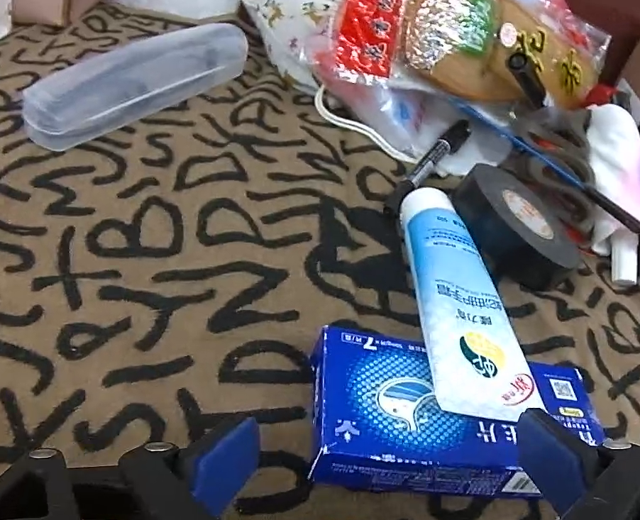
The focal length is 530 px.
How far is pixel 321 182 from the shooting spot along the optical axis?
28.2 cm

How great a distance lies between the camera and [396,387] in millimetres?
173

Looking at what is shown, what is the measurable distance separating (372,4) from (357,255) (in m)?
0.14

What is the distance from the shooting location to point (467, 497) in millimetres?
167

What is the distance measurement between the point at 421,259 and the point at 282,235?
66 mm

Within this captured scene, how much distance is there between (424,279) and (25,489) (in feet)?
0.55

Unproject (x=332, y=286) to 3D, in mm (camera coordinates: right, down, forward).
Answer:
(5, 11, 232)

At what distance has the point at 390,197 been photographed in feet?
0.92

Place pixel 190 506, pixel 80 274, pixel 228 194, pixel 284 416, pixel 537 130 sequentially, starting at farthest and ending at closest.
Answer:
pixel 537 130 > pixel 228 194 > pixel 80 274 > pixel 284 416 > pixel 190 506

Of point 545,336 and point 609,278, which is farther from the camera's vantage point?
point 609,278

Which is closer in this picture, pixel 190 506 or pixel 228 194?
pixel 190 506

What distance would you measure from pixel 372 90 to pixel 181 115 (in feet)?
0.38

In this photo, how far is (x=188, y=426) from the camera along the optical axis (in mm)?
170

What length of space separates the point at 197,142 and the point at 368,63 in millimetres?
105

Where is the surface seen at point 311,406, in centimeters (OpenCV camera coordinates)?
(-0.4, 5.2, 18.5)

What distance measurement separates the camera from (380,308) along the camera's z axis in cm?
23.0

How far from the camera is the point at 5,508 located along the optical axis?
0.247 ft

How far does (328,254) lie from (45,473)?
0.581ft

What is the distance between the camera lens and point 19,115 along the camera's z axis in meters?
0.27

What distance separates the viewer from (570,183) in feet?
0.96

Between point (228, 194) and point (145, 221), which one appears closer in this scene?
point (145, 221)

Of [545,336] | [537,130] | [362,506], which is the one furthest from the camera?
[537,130]

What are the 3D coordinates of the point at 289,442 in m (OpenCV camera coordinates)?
(-0.011, 0.062, 0.173)
